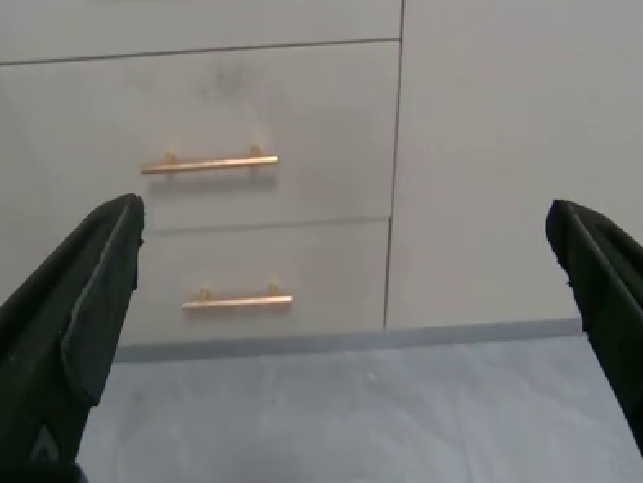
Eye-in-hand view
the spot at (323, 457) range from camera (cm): 79.4
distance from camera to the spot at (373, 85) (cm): 58.3
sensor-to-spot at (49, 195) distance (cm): 64.6
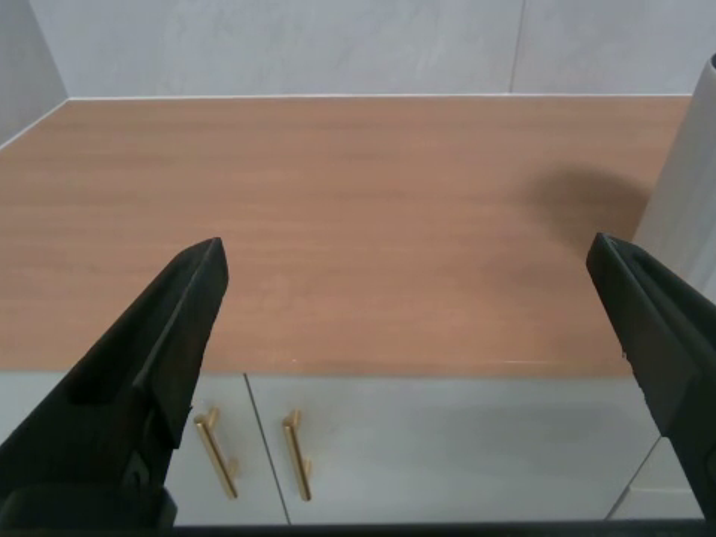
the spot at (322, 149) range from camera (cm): 69.7
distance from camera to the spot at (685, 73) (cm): 81.4
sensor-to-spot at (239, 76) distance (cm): 84.9
